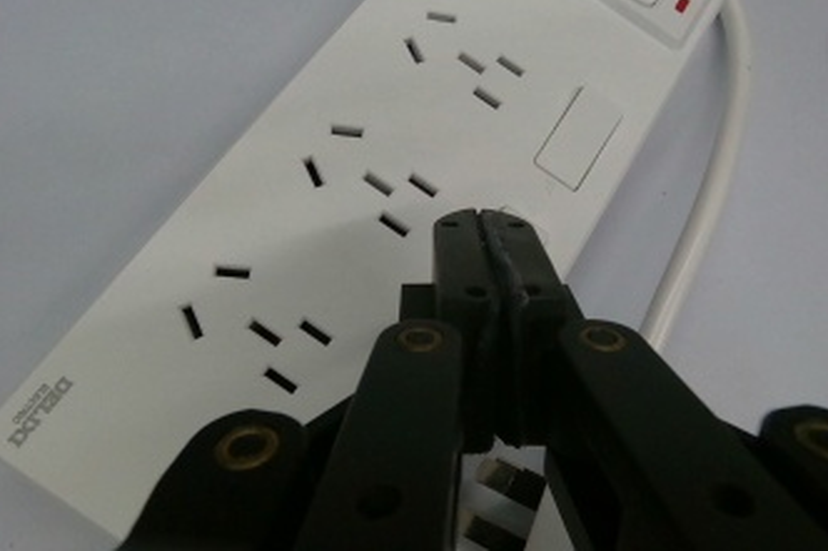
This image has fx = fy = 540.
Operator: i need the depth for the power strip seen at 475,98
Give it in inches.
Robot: 5.7 in
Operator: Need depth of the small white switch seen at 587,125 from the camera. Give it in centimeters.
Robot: 14.7 cm
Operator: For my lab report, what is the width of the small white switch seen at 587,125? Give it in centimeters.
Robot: 1.4 cm
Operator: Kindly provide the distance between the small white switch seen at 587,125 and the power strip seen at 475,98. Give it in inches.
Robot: 1.2 in
